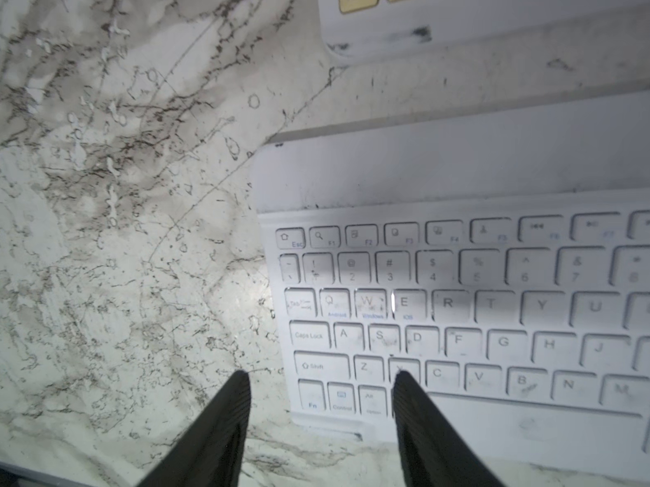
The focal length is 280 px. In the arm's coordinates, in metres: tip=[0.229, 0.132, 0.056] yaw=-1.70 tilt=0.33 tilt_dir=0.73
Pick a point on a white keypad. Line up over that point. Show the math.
White keypad: pixel (494, 313)
Spot straight below the gripper: (348, 317)
Error right in the image ≈ 0.064 m
Error up in the image ≈ 0.012 m
Image right, in the arm's axes = (cos(yaw), sin(yaw)) = (cos(-1.70), sin(-1.70)) = (-0.129, -0.992)
Image up, in the arm's axes = (-sin(yaw), cos(yaw)) = (0.992, -0.129)
Move = error right · image right + error up · image up = 0.064 · (-0.129, -0.992) + 0.012 · (0.992, -0.129) = (0.004, -0.065) m
Target = tip + move = (0.229, 0.132) + (0.004, -0.065) = (0.233, 0.067) m
Length of the move = √(0.004² + (-0.065)²) = 0.065 m
Lined up already (within 0.02 m)? 0.065 ≥ 0.02, so no
